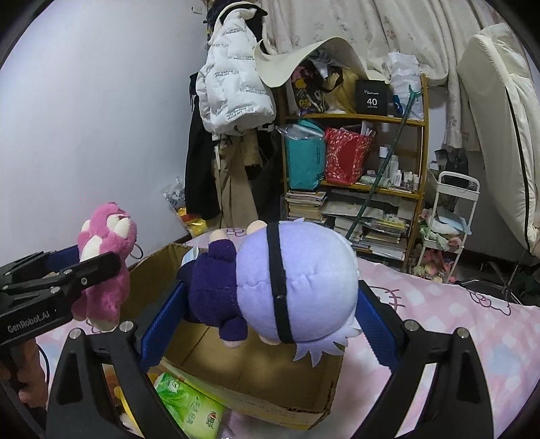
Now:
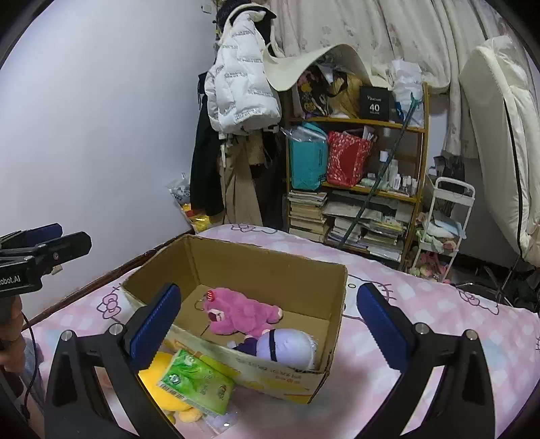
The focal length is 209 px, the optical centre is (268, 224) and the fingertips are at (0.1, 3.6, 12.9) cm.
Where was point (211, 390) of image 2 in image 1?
[199, 418]
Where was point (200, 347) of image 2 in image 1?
[183, 375]
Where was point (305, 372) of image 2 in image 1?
[300, 411]
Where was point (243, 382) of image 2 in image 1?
[235, 408]
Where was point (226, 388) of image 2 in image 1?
[216, 416]
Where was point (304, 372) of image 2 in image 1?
[299, 411]
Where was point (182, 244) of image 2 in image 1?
[167, 255]
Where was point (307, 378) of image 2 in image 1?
[304, 416]
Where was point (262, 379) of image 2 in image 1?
[254, 410]
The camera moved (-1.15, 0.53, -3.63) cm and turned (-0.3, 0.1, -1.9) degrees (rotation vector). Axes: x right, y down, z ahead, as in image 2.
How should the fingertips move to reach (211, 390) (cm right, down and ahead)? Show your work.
Same point in image 1: (199, 418)
Lens distortion: too large to triangulate
Estimated depth ~ 15.8 cm
Right of the camera ~ -5.9 cm
Down from the camera ~ 17.2 cm
From the fingertips = (right, down, depth) - fingertips = (-5.9, 17.2, 15.8) - (0.1, 3.6, 12.9) = (-6.0, 13.6, 2.9) cm
Is that point where the fingertips would close? no
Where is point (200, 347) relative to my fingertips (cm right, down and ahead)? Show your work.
Same point in image 1: (183, 375)
Lens distortion: too large to triangulate
Estimated depth ~ 16.3 cm
Right of the camera ~ -6.4 cm
Down from the camera ~ 11.6 cm
From the fingertips = (right, down, depth) - fingertips = (-6.4, 11.6, 16.3) - (0.1, 3.6, 12.9) = (-6.5, 8.0, 3.4) cm
Is that point where the fingertips would close? no
